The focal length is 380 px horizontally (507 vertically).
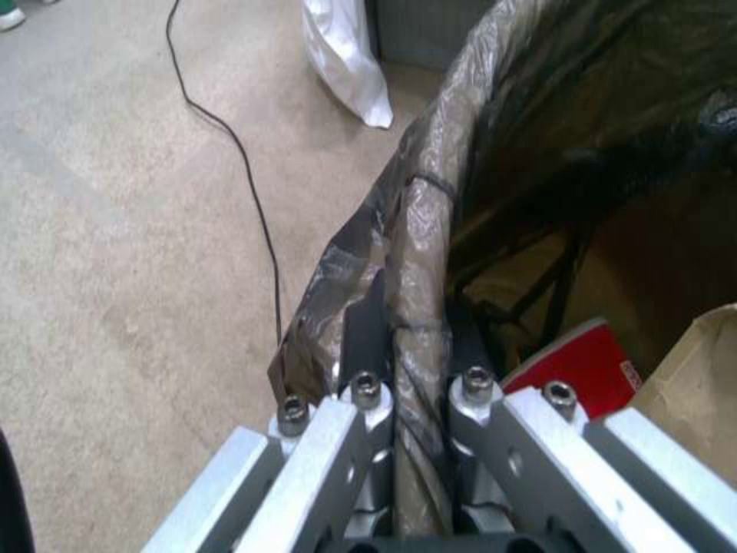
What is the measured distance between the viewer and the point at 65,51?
107.8cm

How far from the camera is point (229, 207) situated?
28.58 inches

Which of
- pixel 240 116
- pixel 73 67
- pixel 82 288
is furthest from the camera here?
pixel 73 67

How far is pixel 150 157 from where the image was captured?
81.5 cm

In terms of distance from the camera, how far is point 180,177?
777 millimetres

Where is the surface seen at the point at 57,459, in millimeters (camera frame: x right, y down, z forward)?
(-430, 190, 517)

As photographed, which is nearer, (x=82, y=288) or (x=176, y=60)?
(x=82, y=288)

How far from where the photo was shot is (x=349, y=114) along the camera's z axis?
0.843 m

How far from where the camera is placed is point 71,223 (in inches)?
28.96

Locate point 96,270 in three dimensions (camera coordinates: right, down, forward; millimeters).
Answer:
(-490, -10, 673)

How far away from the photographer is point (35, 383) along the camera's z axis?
574mm

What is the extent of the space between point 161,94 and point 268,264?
1.805 feet

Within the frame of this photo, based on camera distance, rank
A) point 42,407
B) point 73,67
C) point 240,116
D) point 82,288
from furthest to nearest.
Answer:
point 73,67
point 240,116
point 82,288
point 42,407

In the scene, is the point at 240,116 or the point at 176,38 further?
the point at 176,38

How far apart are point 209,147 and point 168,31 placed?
1.623 ft

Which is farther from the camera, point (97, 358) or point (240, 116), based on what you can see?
point (240, 116)

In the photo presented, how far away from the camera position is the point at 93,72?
101.3cm

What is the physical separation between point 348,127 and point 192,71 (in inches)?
18.59

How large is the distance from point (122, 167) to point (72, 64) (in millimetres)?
461

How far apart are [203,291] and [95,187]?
0.364 meters

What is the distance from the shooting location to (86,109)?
3.041 feet

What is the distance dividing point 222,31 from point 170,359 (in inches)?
31.65

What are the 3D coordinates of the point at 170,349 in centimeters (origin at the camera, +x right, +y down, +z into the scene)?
(-31.0, 8.4, 58.8)
